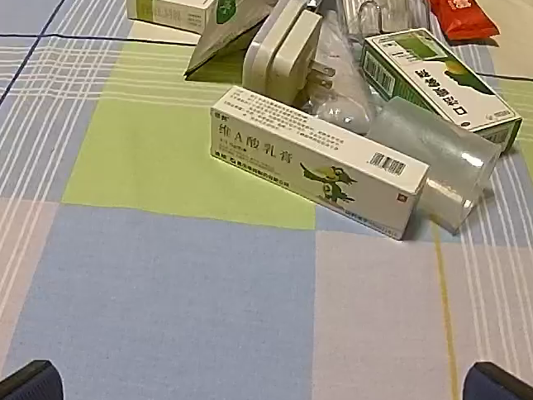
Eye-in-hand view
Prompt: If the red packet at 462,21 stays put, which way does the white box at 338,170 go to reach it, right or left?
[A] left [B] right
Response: B

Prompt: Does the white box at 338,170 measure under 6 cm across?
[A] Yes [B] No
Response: A

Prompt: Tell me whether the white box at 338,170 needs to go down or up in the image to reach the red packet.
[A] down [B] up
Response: B

